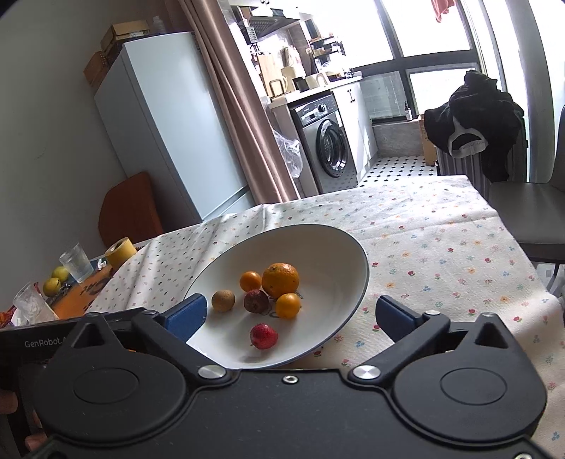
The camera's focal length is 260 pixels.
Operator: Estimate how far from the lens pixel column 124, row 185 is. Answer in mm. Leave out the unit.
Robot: 1121
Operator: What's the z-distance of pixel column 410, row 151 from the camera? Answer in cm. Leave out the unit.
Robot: 240.0
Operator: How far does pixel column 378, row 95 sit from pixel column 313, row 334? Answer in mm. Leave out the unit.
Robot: 2816
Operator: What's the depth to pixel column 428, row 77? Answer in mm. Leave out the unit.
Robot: 1984
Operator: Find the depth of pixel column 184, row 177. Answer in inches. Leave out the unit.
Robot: 39.7
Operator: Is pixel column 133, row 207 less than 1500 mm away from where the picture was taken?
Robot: yes
